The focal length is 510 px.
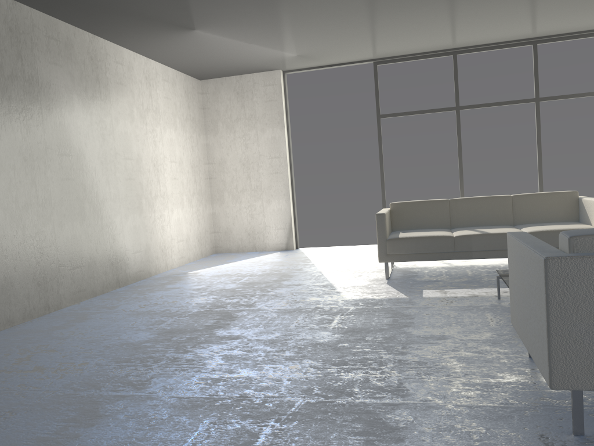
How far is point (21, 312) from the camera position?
3.93 metres

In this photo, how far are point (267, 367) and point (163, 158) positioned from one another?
165 inches

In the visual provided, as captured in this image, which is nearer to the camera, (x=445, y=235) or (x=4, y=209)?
(x=4, y=209)

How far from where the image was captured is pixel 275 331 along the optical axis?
3.19 metres

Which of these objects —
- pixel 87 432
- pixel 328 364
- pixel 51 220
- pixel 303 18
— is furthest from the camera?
pixel 303 18

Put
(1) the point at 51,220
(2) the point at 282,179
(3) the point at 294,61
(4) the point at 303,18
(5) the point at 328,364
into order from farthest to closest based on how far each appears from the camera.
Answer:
(2) the point at 282,179 → (3) the point at 294,61 → (4) the point at 303,18 → (1) the point at 51,220 → (5) the point at 328,364

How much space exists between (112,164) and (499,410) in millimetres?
4389

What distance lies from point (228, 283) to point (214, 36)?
2.55 m

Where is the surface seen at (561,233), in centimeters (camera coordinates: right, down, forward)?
(91, 4, 177)

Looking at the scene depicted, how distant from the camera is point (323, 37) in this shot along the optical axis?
5.68 m

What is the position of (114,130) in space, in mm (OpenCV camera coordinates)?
(-1862, -938, 5249)

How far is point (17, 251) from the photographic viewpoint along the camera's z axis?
12.9 ft

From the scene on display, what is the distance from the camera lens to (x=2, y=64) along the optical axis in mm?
3888

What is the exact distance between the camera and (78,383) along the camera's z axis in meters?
2.52

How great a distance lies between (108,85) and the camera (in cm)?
519

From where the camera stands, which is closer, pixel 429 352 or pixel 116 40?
pixel 429 352

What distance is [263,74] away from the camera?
7130 millimetres

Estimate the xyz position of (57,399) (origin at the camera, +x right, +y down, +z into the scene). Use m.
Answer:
(-1.09, 0.80, 2.34)

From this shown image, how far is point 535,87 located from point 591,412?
555 centimetres

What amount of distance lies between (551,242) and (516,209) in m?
0.68

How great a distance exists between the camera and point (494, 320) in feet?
10.0

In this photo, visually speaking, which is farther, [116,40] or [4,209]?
[116,40]

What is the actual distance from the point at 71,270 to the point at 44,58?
182cm
